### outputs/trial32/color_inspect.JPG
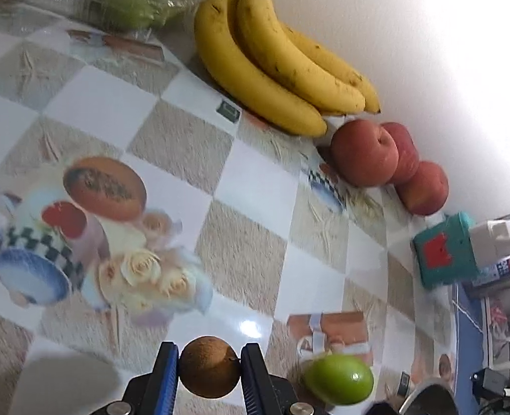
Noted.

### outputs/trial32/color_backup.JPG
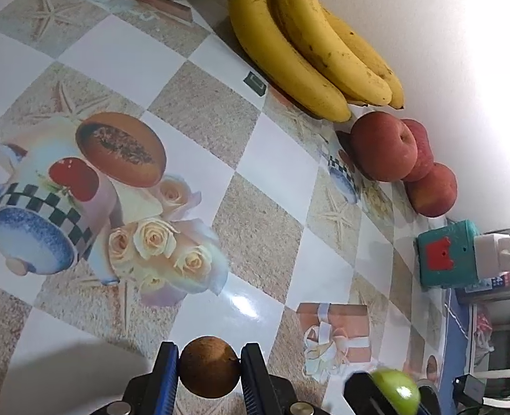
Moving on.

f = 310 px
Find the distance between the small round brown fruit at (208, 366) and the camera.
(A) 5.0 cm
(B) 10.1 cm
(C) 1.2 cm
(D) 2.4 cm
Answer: (B) 10.1 cm
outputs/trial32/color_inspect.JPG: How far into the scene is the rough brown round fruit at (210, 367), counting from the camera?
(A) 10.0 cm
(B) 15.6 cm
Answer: (A) 10.0 cm
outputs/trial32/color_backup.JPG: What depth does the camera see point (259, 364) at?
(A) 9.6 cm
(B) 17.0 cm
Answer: (A) 9.6 cm
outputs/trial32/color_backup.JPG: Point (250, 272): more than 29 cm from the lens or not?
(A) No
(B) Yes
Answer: (A) No
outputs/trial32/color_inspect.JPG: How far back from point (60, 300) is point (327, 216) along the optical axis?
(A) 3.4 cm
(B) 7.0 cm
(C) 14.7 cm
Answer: (C) 14.7 cm
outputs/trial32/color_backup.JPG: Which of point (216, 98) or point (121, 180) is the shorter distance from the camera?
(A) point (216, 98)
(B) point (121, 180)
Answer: (B) point (121, 180)
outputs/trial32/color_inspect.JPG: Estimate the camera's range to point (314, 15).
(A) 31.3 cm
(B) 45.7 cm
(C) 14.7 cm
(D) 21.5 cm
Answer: (A) 31.3 cm
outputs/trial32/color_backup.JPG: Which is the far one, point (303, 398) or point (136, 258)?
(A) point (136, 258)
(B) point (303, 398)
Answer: (B) point (303, 398)
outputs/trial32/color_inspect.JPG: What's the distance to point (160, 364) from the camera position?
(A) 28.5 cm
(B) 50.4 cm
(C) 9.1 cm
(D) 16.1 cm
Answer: (C) 9.1 cm
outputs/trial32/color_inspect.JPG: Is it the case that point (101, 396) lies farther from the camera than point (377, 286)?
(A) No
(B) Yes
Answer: (A) No
